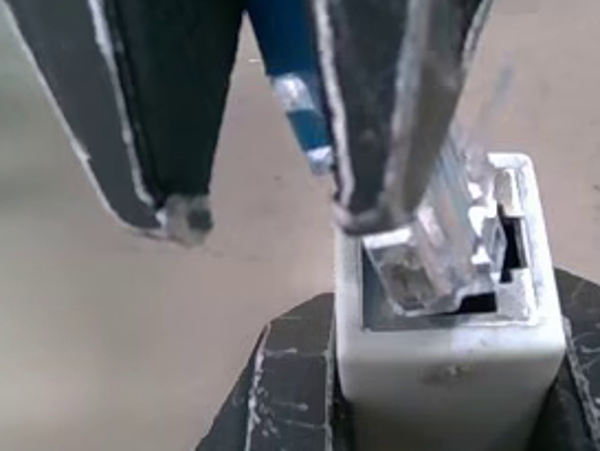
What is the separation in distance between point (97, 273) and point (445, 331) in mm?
58

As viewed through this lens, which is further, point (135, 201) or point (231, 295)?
point (231, 295)

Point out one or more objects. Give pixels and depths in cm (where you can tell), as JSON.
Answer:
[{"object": "clear plug", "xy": [460, 225]}, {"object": "small white coupler", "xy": [447, 394], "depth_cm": 7.1}]

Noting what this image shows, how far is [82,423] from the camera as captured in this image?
0.10m

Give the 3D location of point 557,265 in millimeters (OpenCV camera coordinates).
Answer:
(31, 5, 104)

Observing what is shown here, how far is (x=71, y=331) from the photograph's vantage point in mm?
108

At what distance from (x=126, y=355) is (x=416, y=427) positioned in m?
0.04

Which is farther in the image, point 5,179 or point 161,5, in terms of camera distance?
point 5,179

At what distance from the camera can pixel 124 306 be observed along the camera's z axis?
10.9 centimetres

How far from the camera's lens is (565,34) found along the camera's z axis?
0.13m

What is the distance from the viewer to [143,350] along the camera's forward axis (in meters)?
0.10

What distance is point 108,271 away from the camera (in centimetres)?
11.3

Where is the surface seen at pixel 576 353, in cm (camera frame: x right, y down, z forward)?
(2.3, 1.1, 7.1)

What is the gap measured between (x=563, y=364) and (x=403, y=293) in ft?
0.05

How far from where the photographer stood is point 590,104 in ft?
0.39

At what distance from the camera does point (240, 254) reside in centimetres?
11.1

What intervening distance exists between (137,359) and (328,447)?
4.5 cm
